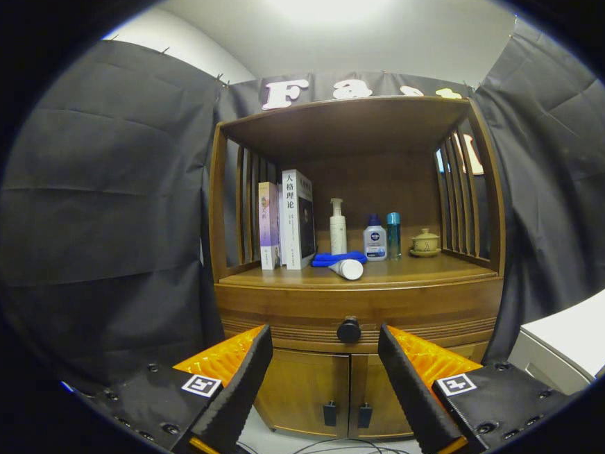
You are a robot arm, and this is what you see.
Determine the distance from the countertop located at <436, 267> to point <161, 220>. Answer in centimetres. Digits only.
100.3
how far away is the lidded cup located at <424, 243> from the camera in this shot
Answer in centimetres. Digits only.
53.5
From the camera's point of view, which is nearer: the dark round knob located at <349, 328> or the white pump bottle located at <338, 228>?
dark round knob
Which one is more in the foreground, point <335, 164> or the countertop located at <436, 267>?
countertop located at <436, 267>
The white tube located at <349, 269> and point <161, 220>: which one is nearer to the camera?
white tube located at <349, 269>
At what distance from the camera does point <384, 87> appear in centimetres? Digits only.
102.7
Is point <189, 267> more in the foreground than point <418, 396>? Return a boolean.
false
